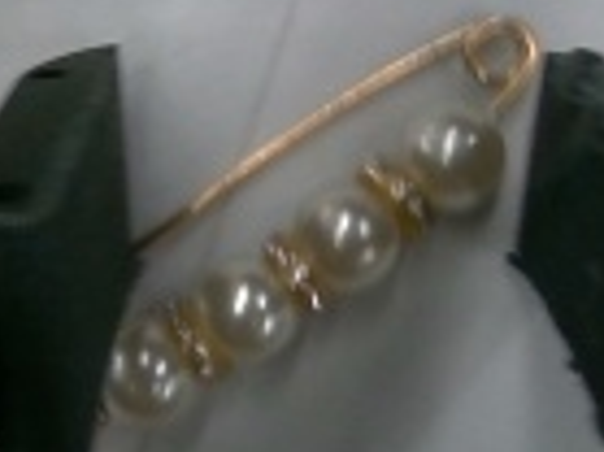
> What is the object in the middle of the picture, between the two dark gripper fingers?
It is a gold safety-pin brooch with pearl-like beads.
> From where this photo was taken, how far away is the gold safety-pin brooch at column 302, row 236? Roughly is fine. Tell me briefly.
The depth is 10 centimeters.
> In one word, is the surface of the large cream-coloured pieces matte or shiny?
Shiny
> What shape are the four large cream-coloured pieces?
Round, like balls
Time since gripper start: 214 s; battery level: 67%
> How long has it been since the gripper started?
It has been 214 seconds since the gripper started.
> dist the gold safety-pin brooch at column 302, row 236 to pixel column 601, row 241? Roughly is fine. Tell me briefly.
Around 3 centimeters.
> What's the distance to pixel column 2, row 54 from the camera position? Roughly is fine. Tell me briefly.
I'd estimate 11 centimeters.
